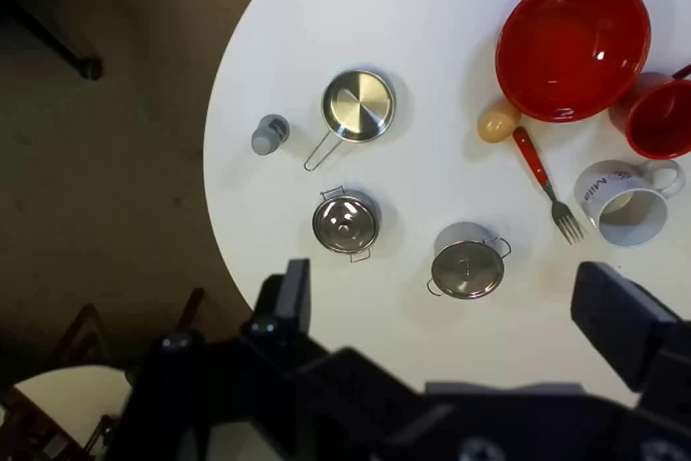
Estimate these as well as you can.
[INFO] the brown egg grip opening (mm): 54
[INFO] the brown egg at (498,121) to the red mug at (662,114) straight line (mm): 199
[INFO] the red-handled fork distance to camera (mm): 624
